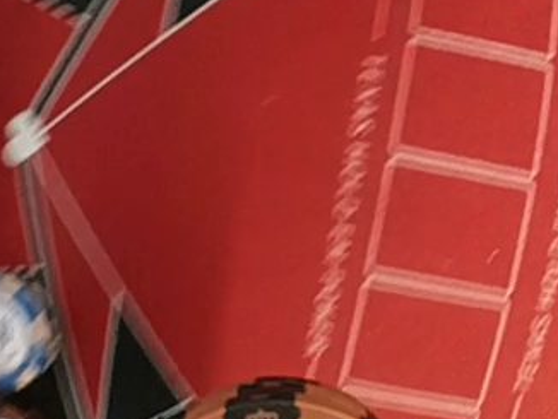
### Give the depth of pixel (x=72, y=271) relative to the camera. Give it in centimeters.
About 18.5 cm

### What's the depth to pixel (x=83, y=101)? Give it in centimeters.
About 18.2 cm

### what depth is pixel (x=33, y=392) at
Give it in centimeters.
About 19.0 cm

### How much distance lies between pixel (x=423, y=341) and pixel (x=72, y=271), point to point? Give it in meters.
About 0.116 m

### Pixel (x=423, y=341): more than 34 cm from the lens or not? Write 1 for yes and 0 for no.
0

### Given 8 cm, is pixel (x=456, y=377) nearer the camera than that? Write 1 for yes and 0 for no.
0

